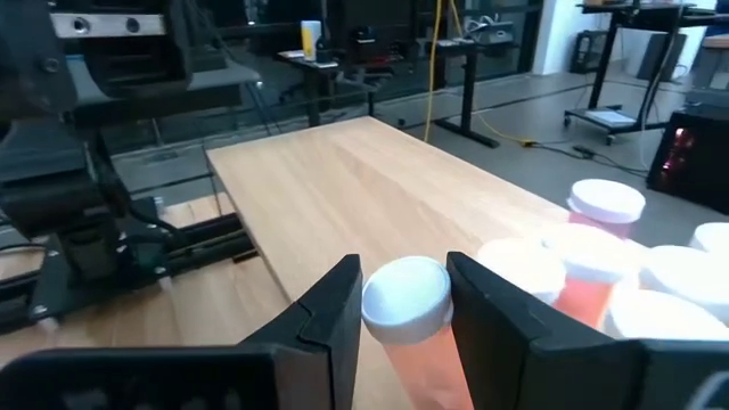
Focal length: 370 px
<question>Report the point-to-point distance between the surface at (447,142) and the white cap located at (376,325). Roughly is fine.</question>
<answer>3.0 m</answer>
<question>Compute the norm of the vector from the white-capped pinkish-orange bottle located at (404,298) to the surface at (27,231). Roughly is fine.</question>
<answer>0.4 m</answer>
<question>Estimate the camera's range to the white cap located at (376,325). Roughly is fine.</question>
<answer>0.1 m</answer>
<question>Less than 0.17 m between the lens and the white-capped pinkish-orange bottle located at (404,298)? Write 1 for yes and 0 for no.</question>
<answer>1</answer>
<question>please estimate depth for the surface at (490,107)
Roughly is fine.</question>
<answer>3.8 m</answer>
